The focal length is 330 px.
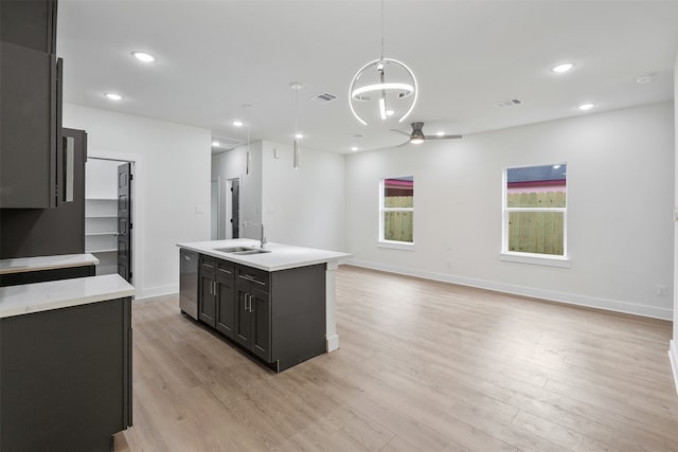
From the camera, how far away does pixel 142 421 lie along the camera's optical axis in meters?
2.09

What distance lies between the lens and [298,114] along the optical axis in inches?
186

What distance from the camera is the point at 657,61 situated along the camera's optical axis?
3.01m

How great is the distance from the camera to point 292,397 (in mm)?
2357

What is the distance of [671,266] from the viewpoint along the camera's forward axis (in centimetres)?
409

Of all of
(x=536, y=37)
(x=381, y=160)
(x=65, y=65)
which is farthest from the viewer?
(x=381, y=160)

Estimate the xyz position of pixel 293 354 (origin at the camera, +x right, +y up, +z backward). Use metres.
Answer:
(-0.39, -1.10, -2.83)

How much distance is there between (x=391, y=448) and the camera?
186cm

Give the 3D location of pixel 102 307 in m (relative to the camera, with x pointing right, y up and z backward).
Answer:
(-1.24, -0.43, -1.73)

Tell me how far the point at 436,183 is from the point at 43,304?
5.91 metres

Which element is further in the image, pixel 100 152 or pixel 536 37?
pixel 100 152

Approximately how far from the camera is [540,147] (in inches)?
198

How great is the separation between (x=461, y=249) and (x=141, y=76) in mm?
5360

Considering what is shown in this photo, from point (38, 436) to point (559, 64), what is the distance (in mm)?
4527

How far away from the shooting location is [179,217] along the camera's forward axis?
5.28 metres

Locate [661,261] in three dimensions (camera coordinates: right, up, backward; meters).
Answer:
(4.06, -0.45, -4.14)

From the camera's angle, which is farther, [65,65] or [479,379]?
[65,65]

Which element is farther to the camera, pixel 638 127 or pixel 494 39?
pixel 638 127

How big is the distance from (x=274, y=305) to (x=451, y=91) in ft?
9.98

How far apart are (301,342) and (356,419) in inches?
36.2

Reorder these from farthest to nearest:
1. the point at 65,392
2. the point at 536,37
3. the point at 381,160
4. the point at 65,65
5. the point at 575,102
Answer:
the point at 381,160 → the point at 575,102 → the point at 65,65 → the point at 536,37 → the point at 65,392

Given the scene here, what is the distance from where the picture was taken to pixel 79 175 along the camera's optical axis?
10.4ft

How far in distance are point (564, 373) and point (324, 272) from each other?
7.18 ft
